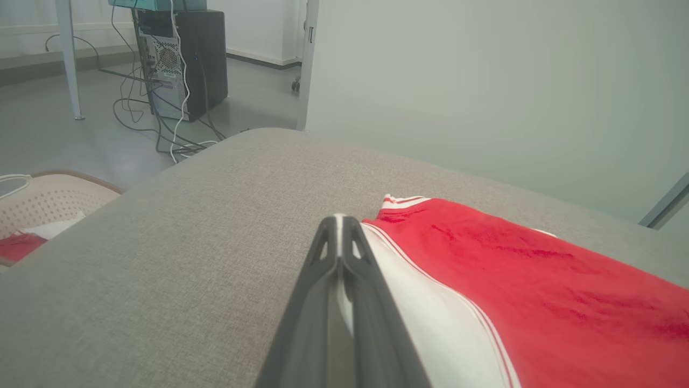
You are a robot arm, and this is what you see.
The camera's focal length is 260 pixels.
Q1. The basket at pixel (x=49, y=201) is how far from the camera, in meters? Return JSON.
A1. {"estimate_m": 0.59}

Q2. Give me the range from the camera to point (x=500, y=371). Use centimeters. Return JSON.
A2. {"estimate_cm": 15}

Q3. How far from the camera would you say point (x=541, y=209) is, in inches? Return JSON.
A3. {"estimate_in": 14}

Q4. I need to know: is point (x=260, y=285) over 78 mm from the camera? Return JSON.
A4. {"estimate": true}

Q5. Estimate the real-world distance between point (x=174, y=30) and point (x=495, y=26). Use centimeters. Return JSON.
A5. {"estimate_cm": 112}

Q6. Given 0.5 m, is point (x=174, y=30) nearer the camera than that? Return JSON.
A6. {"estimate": false}

